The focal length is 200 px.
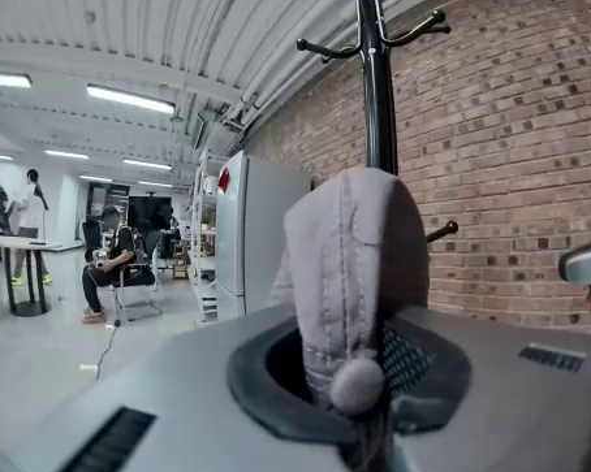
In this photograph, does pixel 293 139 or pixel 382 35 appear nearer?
pixel 382 35

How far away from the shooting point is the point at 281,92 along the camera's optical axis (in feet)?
6.474

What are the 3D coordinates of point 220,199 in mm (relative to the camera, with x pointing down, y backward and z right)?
(-258, -1459, -563)

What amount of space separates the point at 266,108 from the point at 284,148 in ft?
3.320

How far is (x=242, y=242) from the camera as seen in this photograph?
1.166 metres

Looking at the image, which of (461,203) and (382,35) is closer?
(382,35)

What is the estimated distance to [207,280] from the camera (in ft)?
9.253

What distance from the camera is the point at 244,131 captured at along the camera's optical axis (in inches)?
117.03

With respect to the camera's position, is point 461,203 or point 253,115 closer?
point 461,203

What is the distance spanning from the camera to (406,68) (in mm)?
773

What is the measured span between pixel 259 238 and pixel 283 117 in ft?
5.488

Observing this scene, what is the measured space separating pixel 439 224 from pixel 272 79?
6.895 ft

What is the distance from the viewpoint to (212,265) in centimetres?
250.9

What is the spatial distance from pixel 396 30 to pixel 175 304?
3.824 metres

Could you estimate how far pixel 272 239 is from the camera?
1.272m

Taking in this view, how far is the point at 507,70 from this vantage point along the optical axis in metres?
0.341

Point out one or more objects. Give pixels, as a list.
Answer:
- grey cap (356, 263)

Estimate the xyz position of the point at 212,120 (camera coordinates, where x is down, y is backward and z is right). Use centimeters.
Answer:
(-176.9, -280.3, -139.9)
